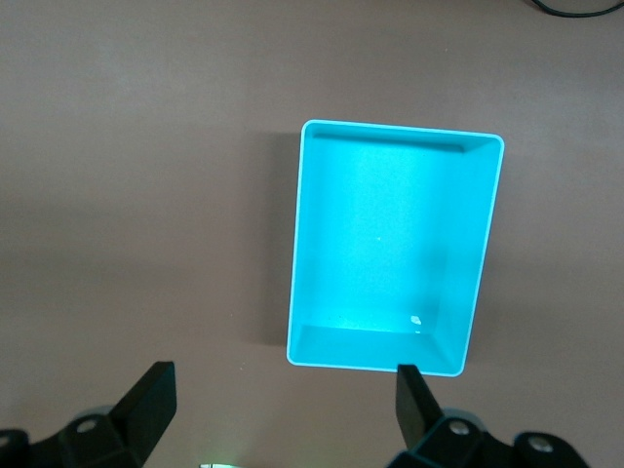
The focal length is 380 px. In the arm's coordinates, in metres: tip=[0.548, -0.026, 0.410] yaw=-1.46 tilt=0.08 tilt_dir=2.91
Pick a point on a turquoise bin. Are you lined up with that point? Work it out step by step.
Turquoise bin: pixel (395, 200)
Spot straight below the gripper: (311, 222)
Gap right in the image ≈ 0.125 m
Gap up in the image ≈ 0.032 m
Image right, in the arm's axes = (cos(yaw), sin(yaw)) = (cos(-1.46), sin(-1.46)) = (0.111, -0.994)
Image up, in the arm's axes = (-sin(yaw), cos(yaw)) = (0.994, 0.111)
Move = gap right * image right + gap up * image up = 0.125 * (0.111, -0.994) + 0.032 * (0.994, 0.111) = (0.046, -0.121) m
Target = tip + move = (0.548, -0.026) + (0.046, -0.121) = (0.594, -0.147) m
Distance to move = sqrt(0.046^2 + (-0.121)^2) = 0.129 m
Lined up (within 0.02 m)? 0.129 >= 0.02, so no
